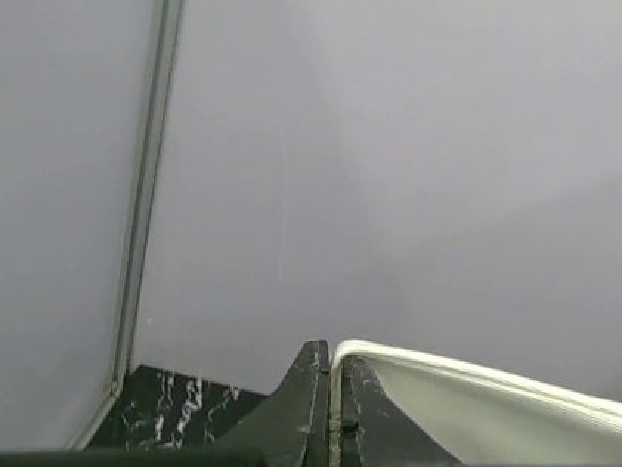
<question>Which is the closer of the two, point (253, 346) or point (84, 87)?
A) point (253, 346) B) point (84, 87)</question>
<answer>B)</answer>
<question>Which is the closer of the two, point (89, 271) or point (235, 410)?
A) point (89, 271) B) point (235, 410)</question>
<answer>A)</answer>
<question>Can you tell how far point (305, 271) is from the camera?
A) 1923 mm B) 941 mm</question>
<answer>B)</answer>
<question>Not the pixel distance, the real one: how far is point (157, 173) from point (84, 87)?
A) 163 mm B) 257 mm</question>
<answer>B)</answer>
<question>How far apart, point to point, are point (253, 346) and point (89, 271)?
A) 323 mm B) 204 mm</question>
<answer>A)</answer>
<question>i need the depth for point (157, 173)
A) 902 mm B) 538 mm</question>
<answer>A)</answer>
